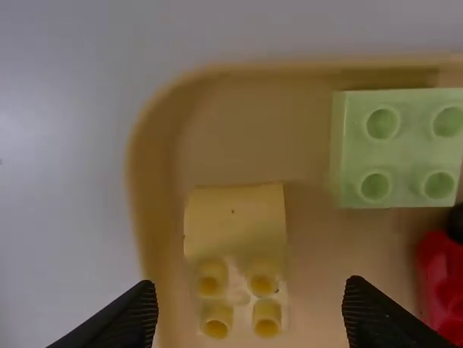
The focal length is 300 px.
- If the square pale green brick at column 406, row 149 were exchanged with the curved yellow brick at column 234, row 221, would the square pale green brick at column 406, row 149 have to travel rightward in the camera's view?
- No
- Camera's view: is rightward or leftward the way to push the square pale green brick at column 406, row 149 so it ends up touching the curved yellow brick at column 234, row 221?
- Leftward
